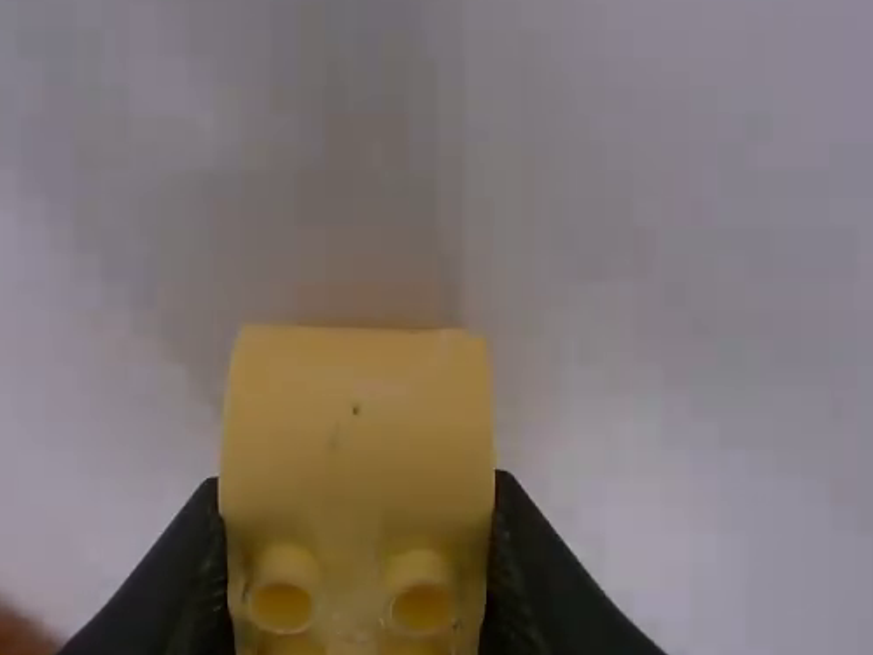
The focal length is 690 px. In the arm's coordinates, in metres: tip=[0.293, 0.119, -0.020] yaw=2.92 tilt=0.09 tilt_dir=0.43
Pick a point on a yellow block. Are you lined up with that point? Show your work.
Yellow block: at (357, 438)
Spot straight below the gripper: (360, 513)
Offset right in the picture ≈ 0.000 m
Offset up in the picture ≈ 0.021 m
Picture right, in the arm's axes = (cos(yaw), sin(yaw)) = (cos(2.92), sin(2.92)) = (-0.976, 0.220)
Picture up, in the arm's axes = (-sin(yaw), cos(yaw)) = (-0.220, -0.976)
Move = offset right × picture right + offset up × picture up = 0.000 × (-0.976, 0.220) + 0.021 × (-0.220, -0.976) = (-0.005, -0.020) m
Goal = tip + move = (0.293, 0.119) + (-0.005, -0.020) = (0.288, 0.099) m
Length of the move = √((-0.005)² + (-0.020)²) = 0.021 m
Lined up (within 0.02 m)? 0.021 ≥ 0.02, so no
